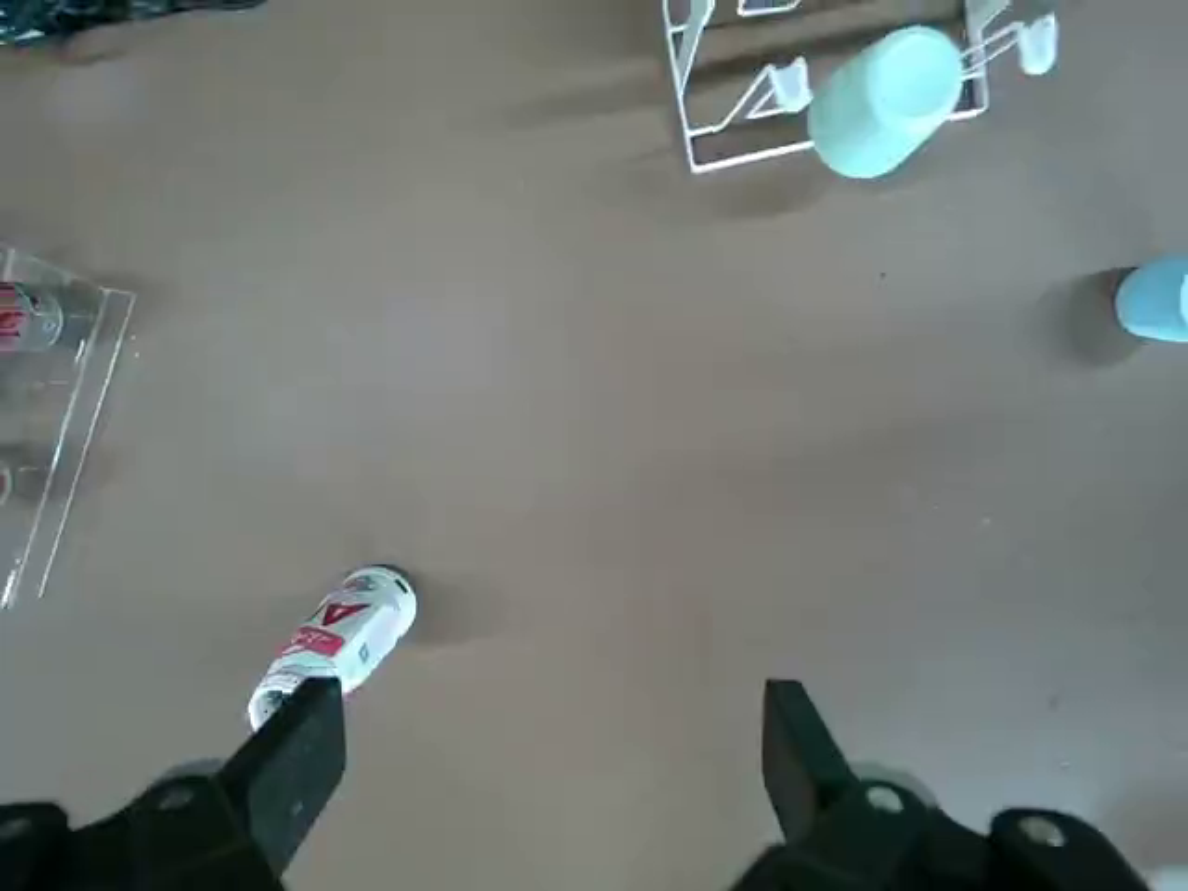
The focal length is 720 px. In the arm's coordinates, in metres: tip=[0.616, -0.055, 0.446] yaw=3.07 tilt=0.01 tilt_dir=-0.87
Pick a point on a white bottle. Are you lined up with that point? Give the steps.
White bottle: pixel (361, 620)
Spot straight below the gripper: (602, 454)
Offset right in the picture ≈ -0.173 m
Offset up in the picture ≈ -0.110 m
Picture right, in the arm's axes = (cos(yaw), sin(yaw)) = (cos(3.07), sin(3.07)) = (-0.997, 0.072)
Picture up, in the arm's axes = (-sin(yaw), cos(yaw)) = (-0.072, -0.997)
Move = offset right · picture right + offset up · picture up = -0.173 · (-0.997, 0.072) + (-0.110) · (-0.072, -0.997) = (0.180, 0.097) m
Target = tip + move = (0.616, -0.055) + (0.180, 0.097) = (0.796, 0.042) m
Length of the move = √(0.180² + 0.097²) = 0.204 m
Lined up (within 0.02 m)? 0.204 ≥ 0.02, so no
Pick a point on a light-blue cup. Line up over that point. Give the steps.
Light-blue cup: pixel (880, 106)
Spot straight below the gripper: (602, 454)
Offset right in the picture ≈ 0.163 m
Offset up in the picture ≈ 0.217 m
Picture right, in the arm's axes = (cos(yaw), sin(yaw)) = (cos(3.07), sin(3.07)) = (-0.997, 0.072)
Picture up, in the arm's axes = (-sin(yaw), cos(yaw)) = (-0.072, -0.997)
Move = offset right · picture right + offset up · picture up = 0.163 · (-0.997, 0.072) + 0.217 · (-0.072, -0.997) = (-0.178, -0.205) m
Target = tip + move = (0.616, -0.055) + (-0.178, -0.205) = (0.438, -0.260) m
Length of the move = √((-0.178)² + (-0.205)²) = 0.271 m
Lined up already (within 0.02 m)? 0.271 ≥ 0.02, so no
